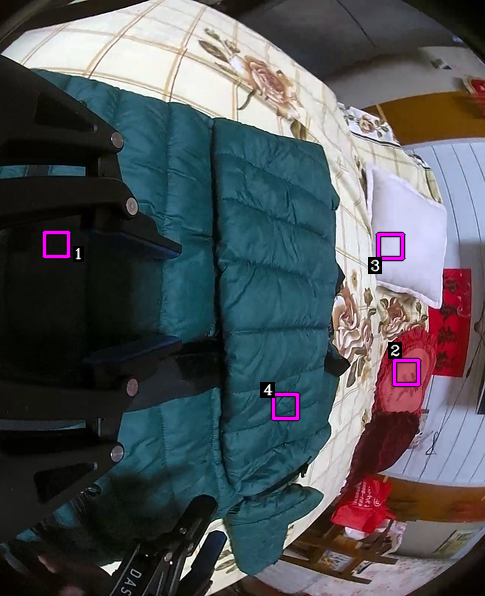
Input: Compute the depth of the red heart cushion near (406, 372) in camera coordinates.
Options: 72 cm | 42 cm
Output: 72 cm
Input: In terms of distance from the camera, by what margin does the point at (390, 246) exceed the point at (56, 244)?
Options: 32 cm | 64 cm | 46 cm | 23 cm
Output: 46 cm
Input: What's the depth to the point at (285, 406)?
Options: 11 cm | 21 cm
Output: 21 cm
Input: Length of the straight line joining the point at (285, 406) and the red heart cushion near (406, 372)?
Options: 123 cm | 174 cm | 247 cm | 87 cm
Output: 87 cm
